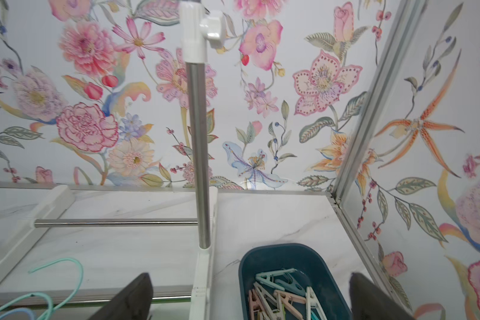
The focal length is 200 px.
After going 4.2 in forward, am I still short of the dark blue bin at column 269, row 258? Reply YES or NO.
YES.

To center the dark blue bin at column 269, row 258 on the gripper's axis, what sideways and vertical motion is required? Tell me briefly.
Move 1.4 in right and 9.2 in down.

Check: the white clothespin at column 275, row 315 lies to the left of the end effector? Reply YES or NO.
NO.

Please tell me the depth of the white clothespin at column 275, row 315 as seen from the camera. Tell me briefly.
Roughly 12.9 in.

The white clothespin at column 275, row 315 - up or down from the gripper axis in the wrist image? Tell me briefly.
Should be down.

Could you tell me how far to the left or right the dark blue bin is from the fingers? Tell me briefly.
About 1.4 in right, I think.

